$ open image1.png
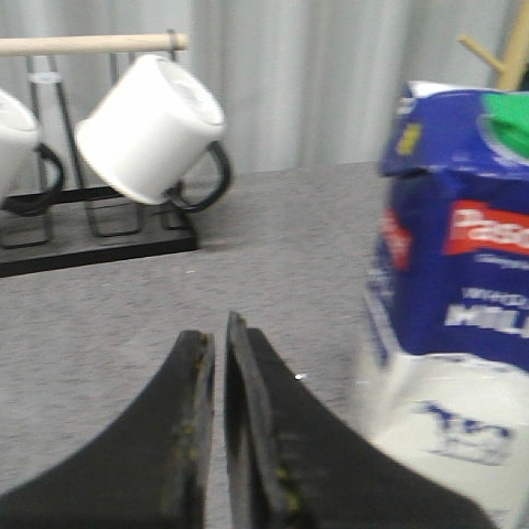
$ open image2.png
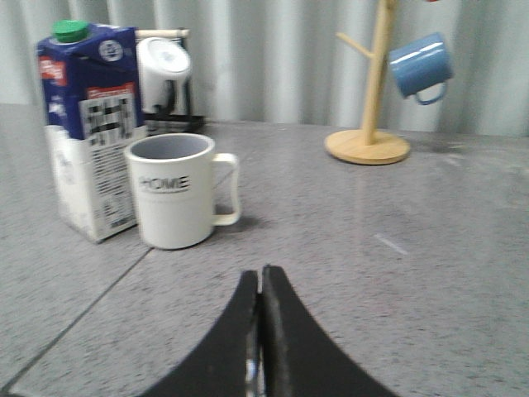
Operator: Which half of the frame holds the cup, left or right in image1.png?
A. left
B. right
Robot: A
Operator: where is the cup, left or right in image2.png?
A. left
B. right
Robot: A
